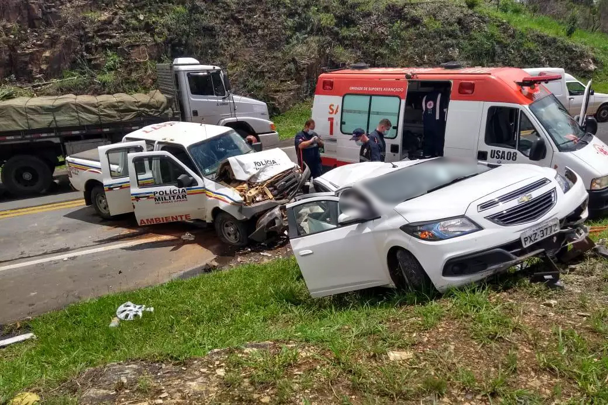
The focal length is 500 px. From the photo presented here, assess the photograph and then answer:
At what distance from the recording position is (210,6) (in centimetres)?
2281

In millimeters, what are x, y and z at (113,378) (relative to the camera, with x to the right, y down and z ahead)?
(-1443, 1330, 3787)

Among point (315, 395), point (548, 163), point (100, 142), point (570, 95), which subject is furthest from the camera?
point (570, 95)

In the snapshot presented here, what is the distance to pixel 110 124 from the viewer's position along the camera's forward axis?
12.8 meters

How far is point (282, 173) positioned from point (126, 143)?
10.7 feet

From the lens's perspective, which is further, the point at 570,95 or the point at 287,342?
the point at 570,95

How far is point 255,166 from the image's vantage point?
8.38 meters

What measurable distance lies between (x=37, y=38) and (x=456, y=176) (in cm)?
2063

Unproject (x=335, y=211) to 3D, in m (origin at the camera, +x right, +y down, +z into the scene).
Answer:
(0.34, 0.10, 5.40)

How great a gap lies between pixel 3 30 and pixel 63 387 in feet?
68.8

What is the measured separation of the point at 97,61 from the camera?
20.4m

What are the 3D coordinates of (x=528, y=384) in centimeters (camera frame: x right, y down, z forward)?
(145, 118, 324)

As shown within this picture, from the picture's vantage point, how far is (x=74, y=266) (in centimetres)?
800

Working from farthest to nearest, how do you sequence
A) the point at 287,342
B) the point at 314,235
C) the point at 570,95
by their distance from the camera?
1. the point at 570,95
2. the point at 314,235
3. the point at 287,342

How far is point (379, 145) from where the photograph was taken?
340 inches

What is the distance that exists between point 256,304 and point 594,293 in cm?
349

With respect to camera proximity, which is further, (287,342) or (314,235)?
(314,235)

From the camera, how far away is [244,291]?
627 centimetres

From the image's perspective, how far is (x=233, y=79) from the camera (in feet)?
70.3

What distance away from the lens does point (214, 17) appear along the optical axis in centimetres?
2258

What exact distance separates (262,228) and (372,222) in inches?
126

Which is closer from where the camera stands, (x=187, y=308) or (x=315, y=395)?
(x=315, y=395)

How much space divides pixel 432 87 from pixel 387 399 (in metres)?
6.57
